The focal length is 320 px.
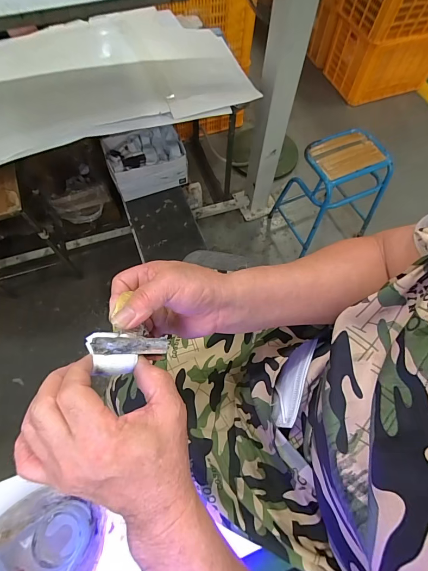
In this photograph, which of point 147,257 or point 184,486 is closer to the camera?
point 184,486

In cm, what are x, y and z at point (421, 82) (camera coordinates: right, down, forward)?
(127.8, -124.8, 197.6)

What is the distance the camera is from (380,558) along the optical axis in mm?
183

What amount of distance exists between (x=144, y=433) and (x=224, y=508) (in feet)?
0.916

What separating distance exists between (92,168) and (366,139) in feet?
4.253

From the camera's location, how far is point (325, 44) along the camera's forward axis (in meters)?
1.859

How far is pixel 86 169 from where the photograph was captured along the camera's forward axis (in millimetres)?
1657

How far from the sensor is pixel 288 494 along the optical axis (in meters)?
0.387

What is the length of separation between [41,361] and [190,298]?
1347 millimetres

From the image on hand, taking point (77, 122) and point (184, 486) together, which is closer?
point (184, 486)

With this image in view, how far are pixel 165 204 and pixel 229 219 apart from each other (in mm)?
436

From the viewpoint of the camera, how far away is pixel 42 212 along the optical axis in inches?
55.28

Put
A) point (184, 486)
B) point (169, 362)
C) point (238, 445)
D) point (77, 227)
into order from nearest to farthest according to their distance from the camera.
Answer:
point (184, 486)
point (238, 445)
point (169, 362)
point (77, 227)

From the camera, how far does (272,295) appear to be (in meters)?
0.338

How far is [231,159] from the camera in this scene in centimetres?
176.1

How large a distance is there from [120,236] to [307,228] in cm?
95.6

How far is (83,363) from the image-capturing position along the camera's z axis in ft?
0.836

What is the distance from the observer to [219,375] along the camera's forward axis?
0.510m

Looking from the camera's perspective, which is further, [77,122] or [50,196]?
[50,196]

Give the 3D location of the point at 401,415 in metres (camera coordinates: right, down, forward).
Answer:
(0.127, 0.088, 0.218)

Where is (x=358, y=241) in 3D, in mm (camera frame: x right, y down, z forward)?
(182, -55, 403)

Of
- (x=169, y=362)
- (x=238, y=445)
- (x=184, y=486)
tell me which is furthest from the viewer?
(x=169, y=362)

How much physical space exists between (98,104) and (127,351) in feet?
3.809
